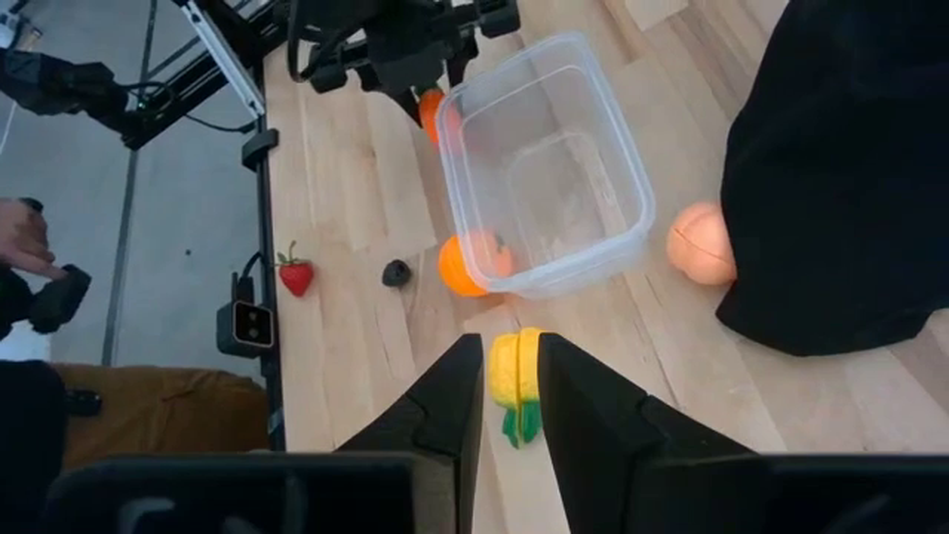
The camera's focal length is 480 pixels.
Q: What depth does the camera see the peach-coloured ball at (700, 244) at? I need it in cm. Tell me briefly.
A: Maybe 29.1cm.
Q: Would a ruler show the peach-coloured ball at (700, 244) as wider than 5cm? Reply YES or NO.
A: NO
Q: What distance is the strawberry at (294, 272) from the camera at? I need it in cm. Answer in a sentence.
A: It's about 47.9cm away.
